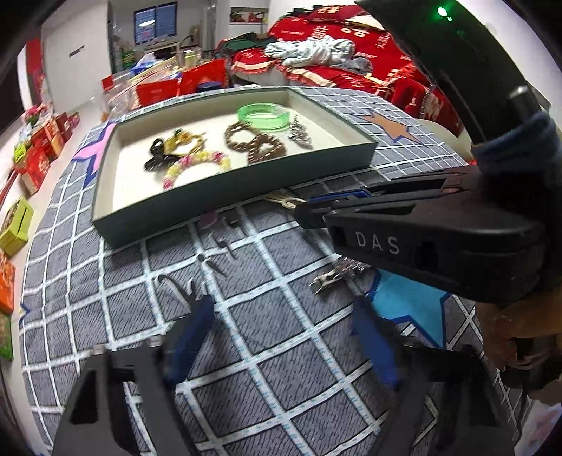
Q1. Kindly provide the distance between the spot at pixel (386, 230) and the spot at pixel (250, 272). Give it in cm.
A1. 10.3 cm

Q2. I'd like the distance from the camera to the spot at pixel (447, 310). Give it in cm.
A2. 13.9 cm

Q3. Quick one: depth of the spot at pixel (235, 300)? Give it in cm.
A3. 13.2 cm

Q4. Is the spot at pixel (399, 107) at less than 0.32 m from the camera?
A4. No

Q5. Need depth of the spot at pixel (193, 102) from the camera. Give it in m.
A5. 0.255 m

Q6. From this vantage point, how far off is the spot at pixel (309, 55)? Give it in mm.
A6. 1075 mm

